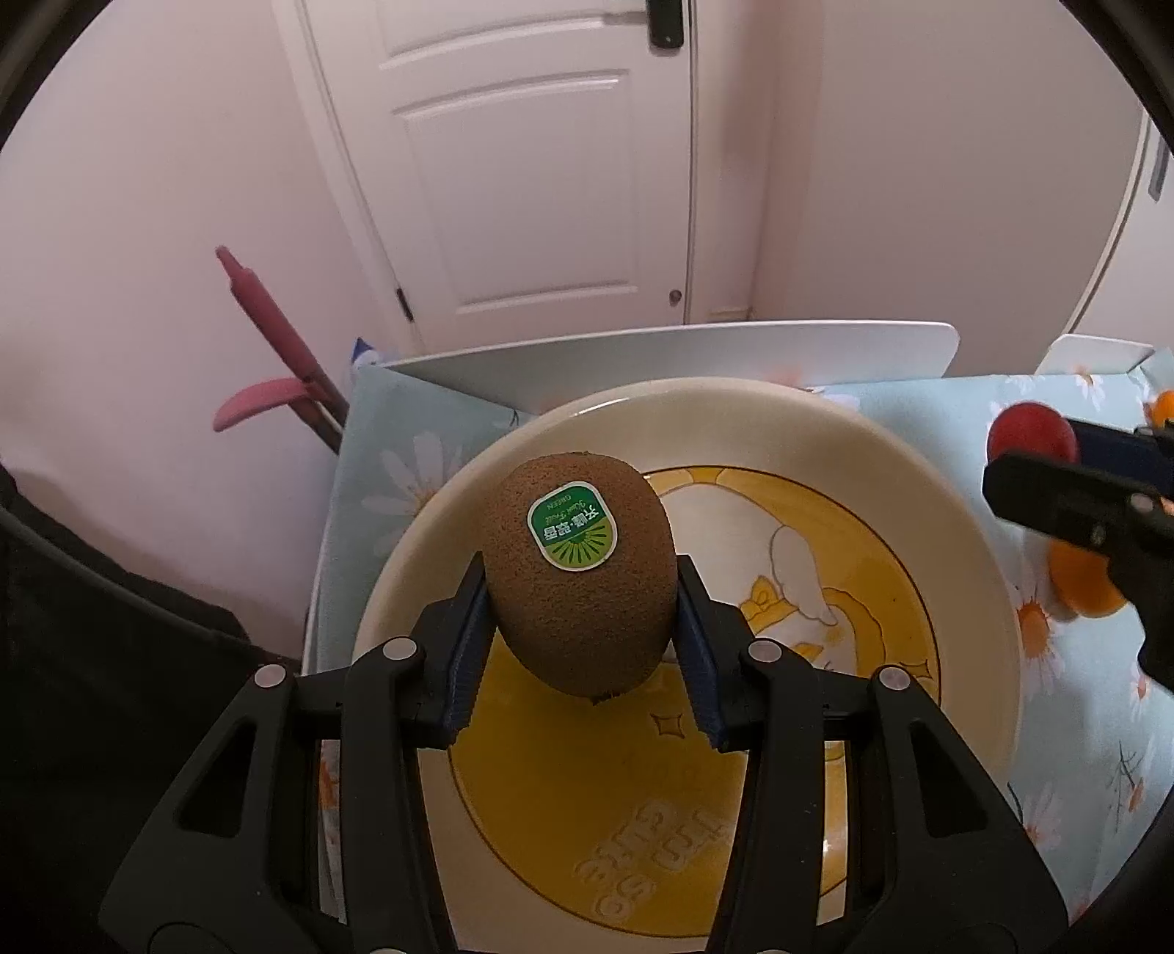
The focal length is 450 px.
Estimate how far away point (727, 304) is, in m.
1.191
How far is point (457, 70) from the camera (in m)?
0.628
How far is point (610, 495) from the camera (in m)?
0.100
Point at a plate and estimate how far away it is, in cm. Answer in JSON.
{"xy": [845, 551], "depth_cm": 13.5}
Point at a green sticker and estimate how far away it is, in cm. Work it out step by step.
Location: (572, 525)
Opposite edges: (540, 547), (609, 510)
Size in pixels = sqrt((609 - 540)^2 + (547 - 510)^2) = 78 px
Real size ≈ 1.7 cm
Depth = focal length * real size / size in pixels = 450 * 1.7 / 78 = 9.8 cm
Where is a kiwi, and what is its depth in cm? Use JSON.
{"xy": [593, 630], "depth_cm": 8.7}
